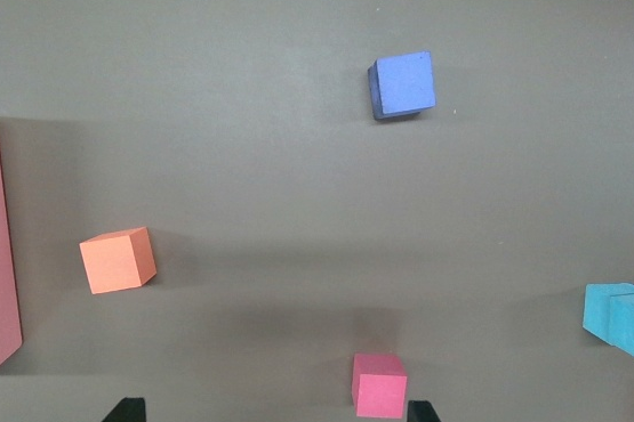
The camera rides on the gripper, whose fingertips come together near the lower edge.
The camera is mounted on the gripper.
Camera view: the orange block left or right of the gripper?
Left
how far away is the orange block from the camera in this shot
About 50.8 cm
